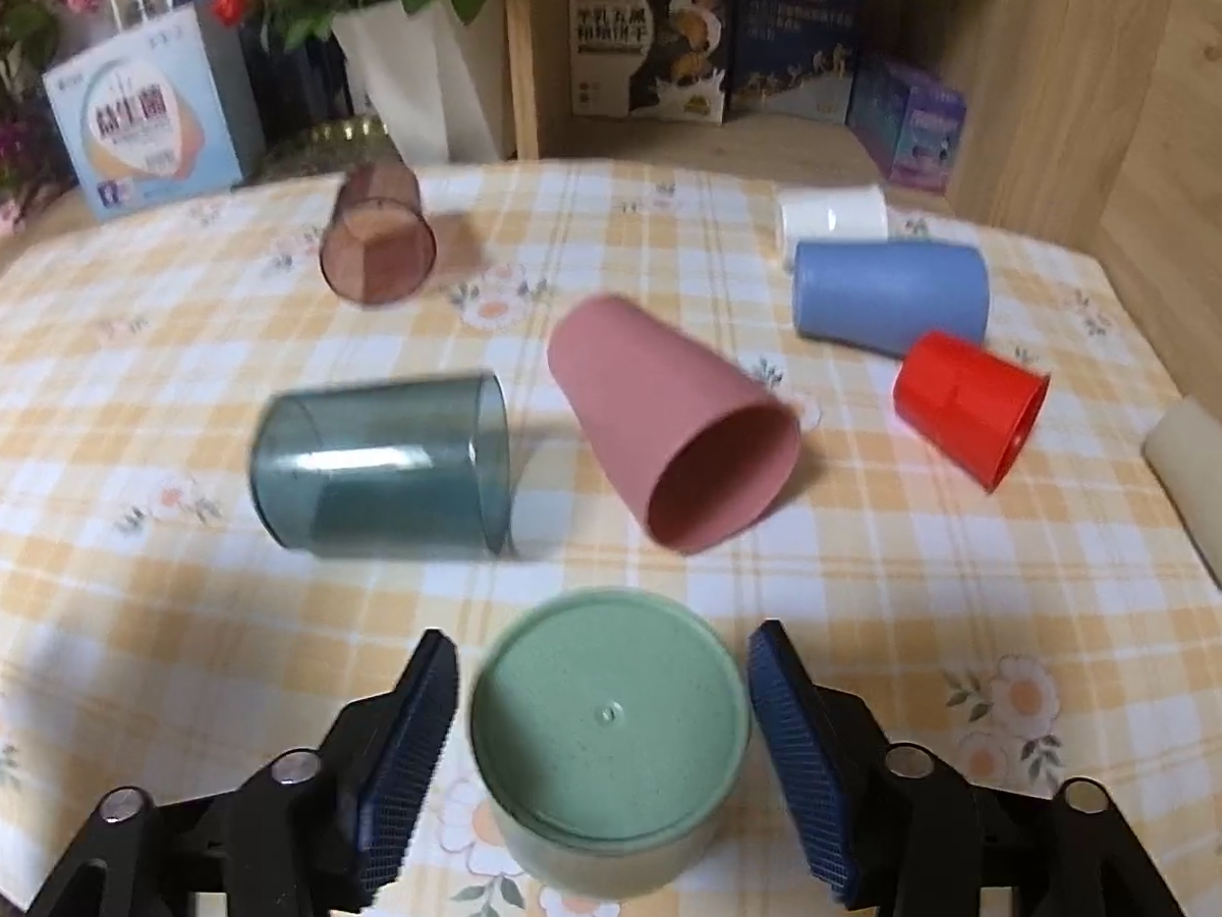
**Question:** Which is the more faraway one, the red cup at (973, 401) or the pink cup at (667, 425)?
**Answer:** The red cup, by depth.

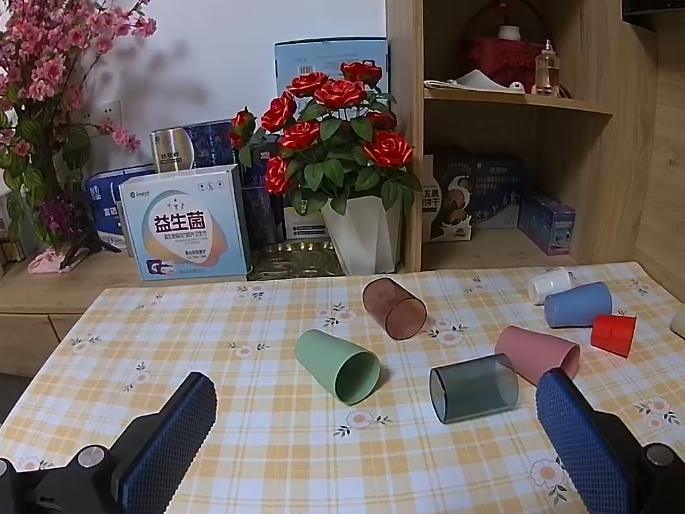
**Question:** Which is the more faraway one, the brown translucent cup at (388, 303) or the green cup at (331, 352)?
**Answer:** The brown translucent cup, by depth.

